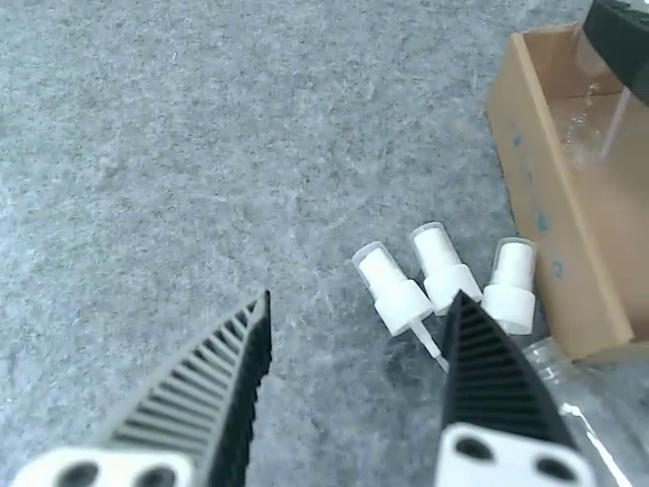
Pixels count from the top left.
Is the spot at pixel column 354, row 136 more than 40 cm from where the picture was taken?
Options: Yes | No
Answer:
No
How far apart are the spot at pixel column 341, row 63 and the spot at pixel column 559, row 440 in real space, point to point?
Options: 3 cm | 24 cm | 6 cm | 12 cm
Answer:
24 cm
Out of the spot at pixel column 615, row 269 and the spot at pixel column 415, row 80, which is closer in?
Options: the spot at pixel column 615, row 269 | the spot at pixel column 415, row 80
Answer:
the spot at pixel column 615, row 269
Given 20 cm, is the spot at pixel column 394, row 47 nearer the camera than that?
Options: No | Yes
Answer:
No
